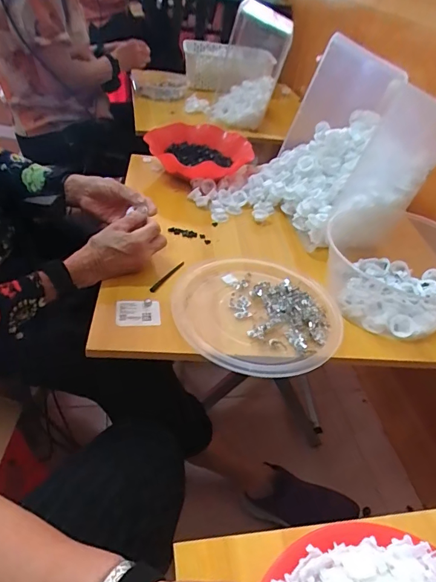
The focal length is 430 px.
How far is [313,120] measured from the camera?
0.902m

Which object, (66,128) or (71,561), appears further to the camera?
(66,128)

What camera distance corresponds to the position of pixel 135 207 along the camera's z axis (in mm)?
666

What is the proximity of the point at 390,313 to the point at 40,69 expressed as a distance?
34.05 inches

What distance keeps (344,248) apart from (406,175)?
158 millimetres

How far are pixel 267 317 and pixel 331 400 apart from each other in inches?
26.91

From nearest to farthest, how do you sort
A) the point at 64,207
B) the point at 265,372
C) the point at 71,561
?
the point at 71,561, the point at 265,372, the point at 64,207

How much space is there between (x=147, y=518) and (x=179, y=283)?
311 millimetres

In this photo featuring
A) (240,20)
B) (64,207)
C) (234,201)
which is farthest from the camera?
(240,20)

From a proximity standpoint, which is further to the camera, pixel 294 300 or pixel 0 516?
pixel 294 300

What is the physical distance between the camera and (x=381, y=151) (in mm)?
684

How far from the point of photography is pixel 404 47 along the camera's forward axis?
4.218 feet

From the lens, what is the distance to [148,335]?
0.551 m

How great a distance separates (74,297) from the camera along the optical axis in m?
0.621

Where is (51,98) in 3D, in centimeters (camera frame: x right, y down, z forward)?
(-42.6, -49.0, 108.8)

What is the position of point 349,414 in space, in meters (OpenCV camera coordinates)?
(0.358, 0.338, 1.162)

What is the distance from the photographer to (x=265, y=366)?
1.696 feet

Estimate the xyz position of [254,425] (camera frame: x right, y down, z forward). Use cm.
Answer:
(10.4, 38.3, 121.6)

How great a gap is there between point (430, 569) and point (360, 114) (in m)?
0.794

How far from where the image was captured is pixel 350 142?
32.92 inches

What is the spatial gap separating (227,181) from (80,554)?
73.5 cm

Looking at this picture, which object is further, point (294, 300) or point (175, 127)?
point (175, 127)

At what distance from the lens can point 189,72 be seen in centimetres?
166.1
